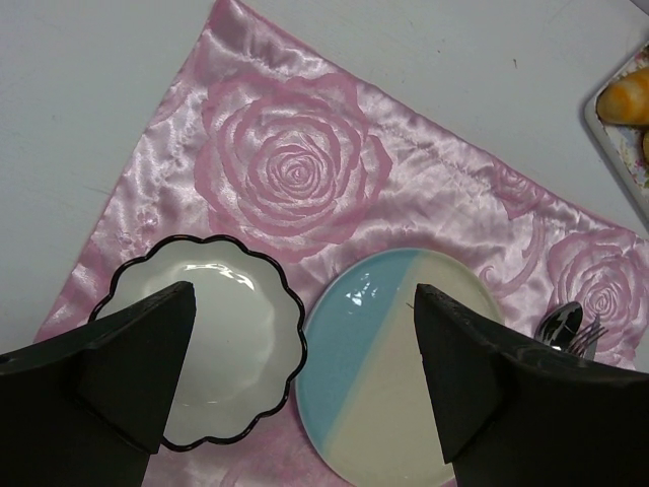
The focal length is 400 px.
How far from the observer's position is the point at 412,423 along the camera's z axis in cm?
34.4

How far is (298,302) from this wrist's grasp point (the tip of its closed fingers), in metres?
0.13

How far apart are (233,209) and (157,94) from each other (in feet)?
0.34

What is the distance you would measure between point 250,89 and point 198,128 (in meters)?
0.05

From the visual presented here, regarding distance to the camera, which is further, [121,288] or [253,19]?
[253,19]

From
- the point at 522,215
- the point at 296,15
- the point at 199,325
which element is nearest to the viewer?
the point at 199,325

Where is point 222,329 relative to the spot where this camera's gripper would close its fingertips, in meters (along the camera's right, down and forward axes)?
(-0.065, 0.045, 0.149)

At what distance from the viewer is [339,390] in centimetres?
32.5

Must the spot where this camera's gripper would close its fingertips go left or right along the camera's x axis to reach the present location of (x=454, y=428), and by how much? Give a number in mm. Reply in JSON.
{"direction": "right", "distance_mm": 42}

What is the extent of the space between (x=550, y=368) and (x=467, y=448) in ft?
0.13

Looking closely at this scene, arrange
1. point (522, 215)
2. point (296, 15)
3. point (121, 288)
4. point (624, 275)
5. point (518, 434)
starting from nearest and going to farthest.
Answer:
point (518, 434) < point (121, 288) < point (296, 15) < point (522, 215) < point (624, 275)

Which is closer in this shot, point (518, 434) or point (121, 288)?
point (518, 434)

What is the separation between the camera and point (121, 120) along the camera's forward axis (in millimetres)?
295

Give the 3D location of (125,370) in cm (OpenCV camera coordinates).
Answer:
(-4.6, 3.0, 9.5)

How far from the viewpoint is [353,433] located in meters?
0.33

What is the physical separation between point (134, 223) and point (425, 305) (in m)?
0.23

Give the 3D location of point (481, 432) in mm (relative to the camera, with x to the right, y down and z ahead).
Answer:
(38, 42, 90)

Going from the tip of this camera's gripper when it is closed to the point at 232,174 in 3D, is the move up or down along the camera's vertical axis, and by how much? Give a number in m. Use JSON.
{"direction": "up", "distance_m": 0.074}

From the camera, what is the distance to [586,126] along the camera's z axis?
44.2 centimetres

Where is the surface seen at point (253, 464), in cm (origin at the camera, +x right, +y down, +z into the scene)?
(-4.9, 16.7, 30.4)

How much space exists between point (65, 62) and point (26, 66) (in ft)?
0.08

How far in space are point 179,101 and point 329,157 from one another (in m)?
0.12

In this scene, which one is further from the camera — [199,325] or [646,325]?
[646,325]

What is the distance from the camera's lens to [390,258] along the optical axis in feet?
1.14

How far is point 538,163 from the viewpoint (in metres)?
0.42

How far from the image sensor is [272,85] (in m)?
0.33

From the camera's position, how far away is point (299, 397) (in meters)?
0.31
